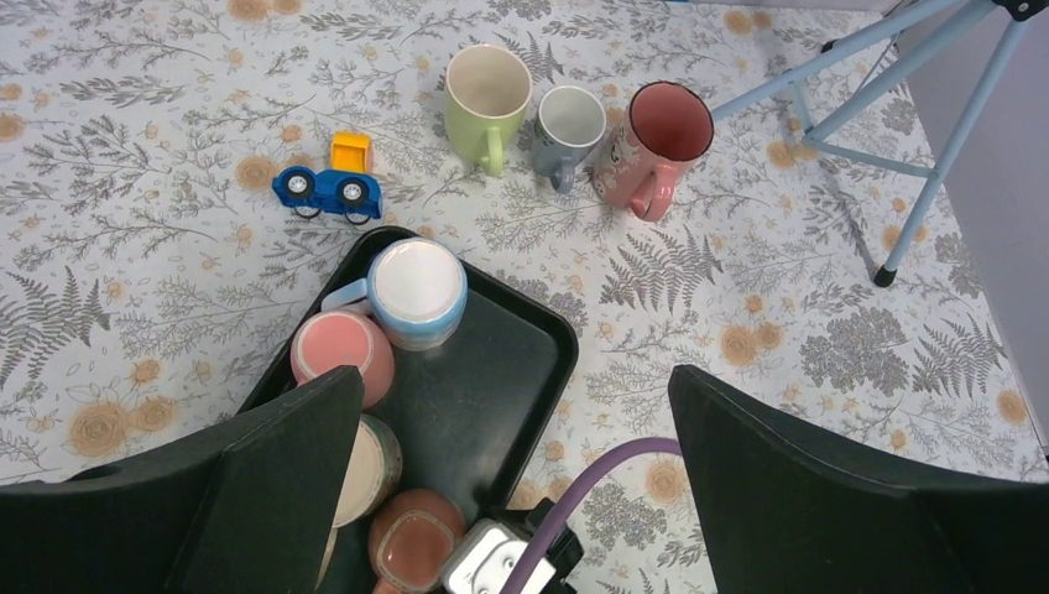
> Would the right arm have the shorter reach to the blue toy car, if arms stood at the photo's left and right edges?
No
> To grab the small pink mug at (642,161) from the side while staying clear of the blue toy car, approach from its left or right side, camera's view?
Right
> Ranking the objects by how close they appear to the image's bottom edge, closest first, does the yellow mug at (486,77) rank above the blue toy car?
No
